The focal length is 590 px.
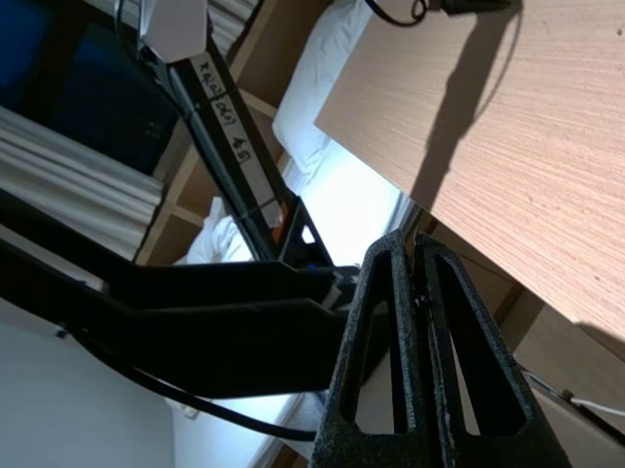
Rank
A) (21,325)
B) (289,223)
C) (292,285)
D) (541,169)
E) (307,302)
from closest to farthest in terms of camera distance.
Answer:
(307,302) → (292,285) → (541,169) → (289,223) → (21,325)

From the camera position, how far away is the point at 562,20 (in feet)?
1.92

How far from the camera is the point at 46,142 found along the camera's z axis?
7.867 ft

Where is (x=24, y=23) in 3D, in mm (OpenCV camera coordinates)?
(-1096, -801, 2430)

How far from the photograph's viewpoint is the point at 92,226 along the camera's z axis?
2475 mm

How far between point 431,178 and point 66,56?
2.19 meters

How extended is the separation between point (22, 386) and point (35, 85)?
1.18m

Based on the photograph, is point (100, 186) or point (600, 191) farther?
point (100, 186)

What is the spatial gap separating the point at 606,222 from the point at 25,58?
99.44 inches

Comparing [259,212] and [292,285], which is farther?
[259,212]

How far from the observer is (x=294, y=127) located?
2.22 m

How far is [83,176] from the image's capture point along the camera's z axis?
2.41m

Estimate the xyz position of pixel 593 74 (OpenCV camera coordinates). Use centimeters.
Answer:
(24.2, -13.8, 50.3)

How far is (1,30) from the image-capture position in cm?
242.3

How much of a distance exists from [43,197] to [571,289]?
2352 millimetres

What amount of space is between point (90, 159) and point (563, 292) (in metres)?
2.31

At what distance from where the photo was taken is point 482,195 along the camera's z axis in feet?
1.91

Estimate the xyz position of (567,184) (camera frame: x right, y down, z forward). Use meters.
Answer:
(0.206, -0.040, 0.469)

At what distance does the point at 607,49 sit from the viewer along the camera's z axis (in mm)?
500

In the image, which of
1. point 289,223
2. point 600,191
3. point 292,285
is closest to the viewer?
point 292,285

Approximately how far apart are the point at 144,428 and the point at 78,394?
26.3cm

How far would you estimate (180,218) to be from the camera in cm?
250.5

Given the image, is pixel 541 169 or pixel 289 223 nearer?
pixel 541 169
